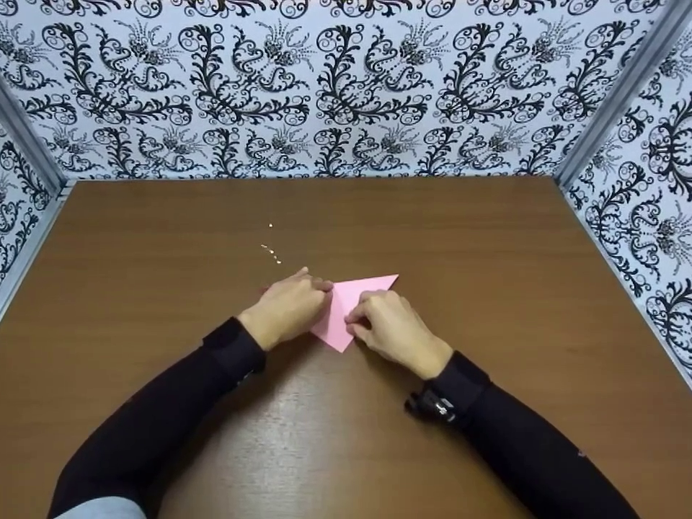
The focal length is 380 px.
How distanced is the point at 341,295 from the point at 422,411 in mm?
227

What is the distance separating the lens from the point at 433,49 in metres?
0.690

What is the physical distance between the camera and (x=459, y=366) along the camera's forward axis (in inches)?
19.88

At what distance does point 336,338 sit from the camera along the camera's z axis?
2.025 feet

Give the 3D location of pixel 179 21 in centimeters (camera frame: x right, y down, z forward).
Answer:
(-27.8, -39.6, 59.9)

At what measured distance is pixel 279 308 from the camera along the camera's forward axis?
512 millimetres

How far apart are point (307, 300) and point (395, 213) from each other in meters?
0.381

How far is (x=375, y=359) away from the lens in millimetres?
603

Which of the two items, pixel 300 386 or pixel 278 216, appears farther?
pixel 278 216

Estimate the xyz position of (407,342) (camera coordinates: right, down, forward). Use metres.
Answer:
(0.081, 0.111, 0.518)

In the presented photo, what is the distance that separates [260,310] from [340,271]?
0.239m

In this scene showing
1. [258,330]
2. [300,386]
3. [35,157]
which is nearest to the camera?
[258,330]

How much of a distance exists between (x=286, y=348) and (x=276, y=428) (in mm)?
124

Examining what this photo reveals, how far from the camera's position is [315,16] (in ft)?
2.027

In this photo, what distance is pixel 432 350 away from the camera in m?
0.512

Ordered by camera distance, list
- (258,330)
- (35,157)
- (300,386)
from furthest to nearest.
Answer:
(35,157)
(300,386)
(258,330)

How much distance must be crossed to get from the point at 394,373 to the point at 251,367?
0.224 meters

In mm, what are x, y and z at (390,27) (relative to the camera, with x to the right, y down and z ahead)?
(74, -392, 647)

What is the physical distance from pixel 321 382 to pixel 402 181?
0.531 meters

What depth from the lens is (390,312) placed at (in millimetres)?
541

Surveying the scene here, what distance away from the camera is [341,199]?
2.801 ft
